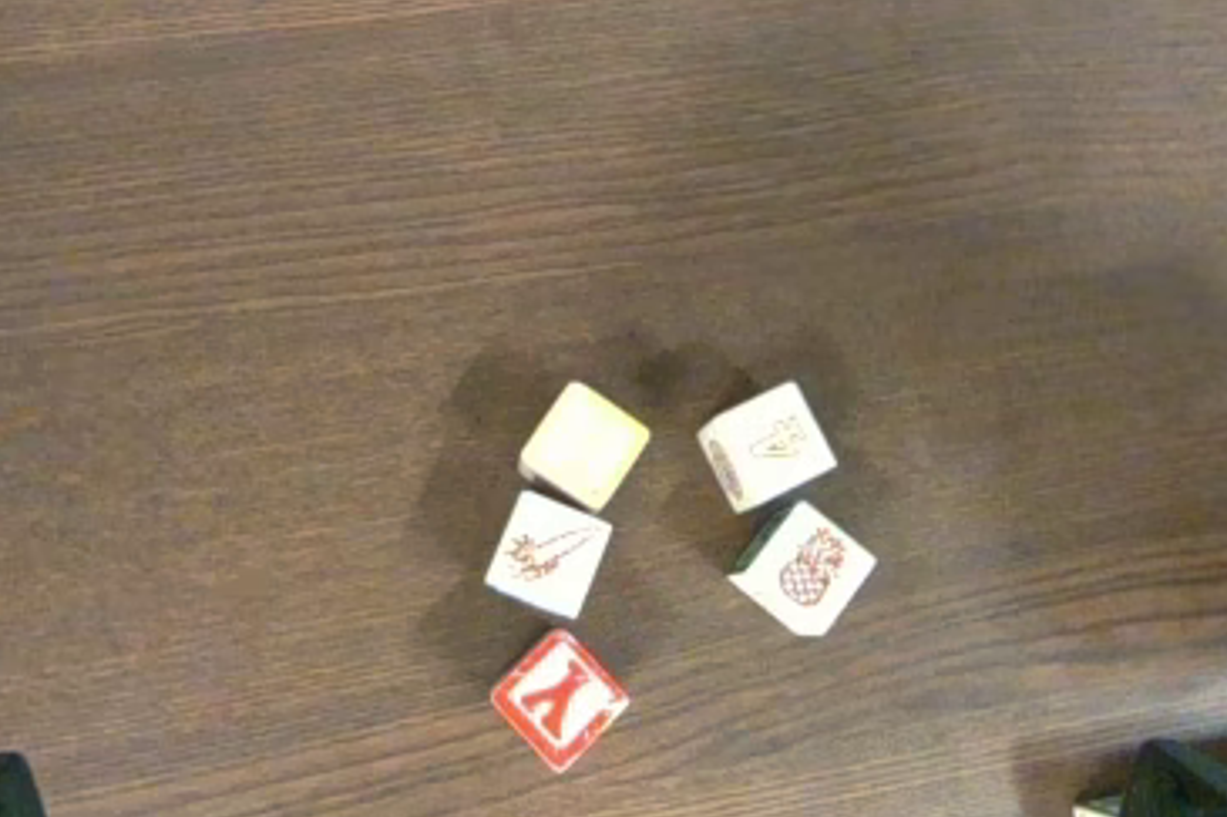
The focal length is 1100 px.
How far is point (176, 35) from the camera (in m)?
0.39
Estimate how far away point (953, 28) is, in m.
0.41
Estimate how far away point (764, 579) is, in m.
0.34
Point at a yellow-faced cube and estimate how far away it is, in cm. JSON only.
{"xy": [583, 448], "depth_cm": 33.7}
